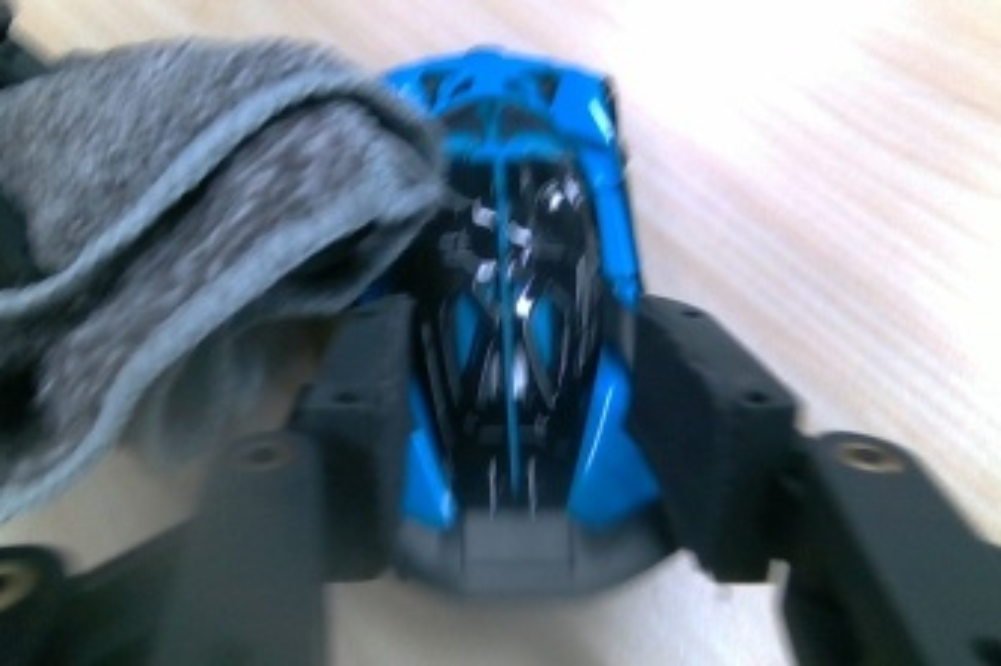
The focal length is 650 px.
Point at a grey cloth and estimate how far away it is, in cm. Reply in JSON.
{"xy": [197, 162], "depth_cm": 10.2}
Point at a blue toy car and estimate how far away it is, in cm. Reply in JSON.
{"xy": [530, 480], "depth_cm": 9.6}
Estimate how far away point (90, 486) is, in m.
0.136
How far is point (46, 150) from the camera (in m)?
0.120
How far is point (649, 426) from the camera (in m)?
0.091
